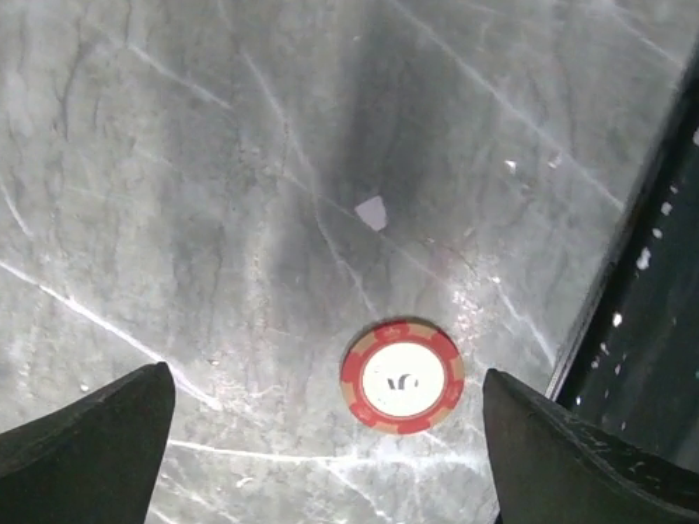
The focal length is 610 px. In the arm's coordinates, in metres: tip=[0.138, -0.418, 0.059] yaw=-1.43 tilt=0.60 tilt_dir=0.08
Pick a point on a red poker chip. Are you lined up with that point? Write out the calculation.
Red poker chip: pixel (402, 362)
Where the gripper would land if lowered straight down: (326, 325)
Gap right in the image: about 0.025 m
Gap up in the image: about -0.012 m
Image right, in the arm's axes = (cos(yaw), sin(yaw)) = (cos(-1.43), sin(-1.43)) = (0.140, -0.990)
Image up, in the arm's axes = (-sin(yaw), cos(yaw)) = (0.990, 0.140)
Move = gap right * image right + gap up * image up = 0.025 * (0.140, -0.990) + (-0.012) * (0.990, 0.140) = (-0.008, -0.026) m
New position = tip + move = (0.138, -0.418) + (-0.008, -0.026) = (0.130, -0.444) m
Distance to move = sqrt((-0.008)^2 + (-0.026)^2) = 0.027 m
Lined up (within 0.02 m)? 0.027 >= 0.02, so no
